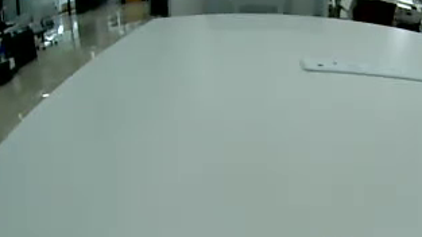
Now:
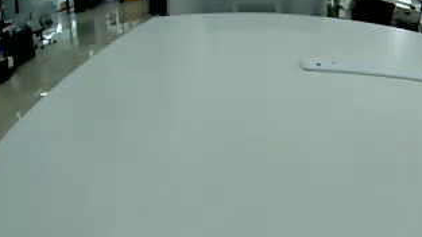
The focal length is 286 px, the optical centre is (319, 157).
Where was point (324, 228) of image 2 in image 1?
[323, 227]
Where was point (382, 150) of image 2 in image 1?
[383, 149]
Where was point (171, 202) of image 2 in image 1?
[172, 202]
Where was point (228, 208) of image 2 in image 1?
[228, 207]
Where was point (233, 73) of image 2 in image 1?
[234, 73]
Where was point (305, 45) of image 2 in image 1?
[306, 45]
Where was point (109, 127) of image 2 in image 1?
[111, 127]
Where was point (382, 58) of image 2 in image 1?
[383, 58]
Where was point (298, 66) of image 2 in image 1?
[299, 67]
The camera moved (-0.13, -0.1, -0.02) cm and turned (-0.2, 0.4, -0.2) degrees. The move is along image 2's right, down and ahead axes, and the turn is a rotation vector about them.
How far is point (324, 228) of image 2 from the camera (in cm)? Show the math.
Match in image 1: (323, 227)
Lens distortion: small
Corrected for the turn = (323, 227) rotated by (0.2, -0.4, 0.2) degrees = (321, 226)
Disparity in x = 321 - 324 = -3 px, too small to triangulate
Estimated depth: about 18.8 cm
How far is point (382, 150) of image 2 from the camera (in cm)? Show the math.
Match in image 1: (383, 149)
Lens distortion: small
Corrected for the turn = (383, 149) rotated by (0.2, -0.4, 0.2) degrees = (381, 148)
Disparity in y = 148 - 150 = -2 px, too small to triangulate
Estimated depth: about 26.6 cm
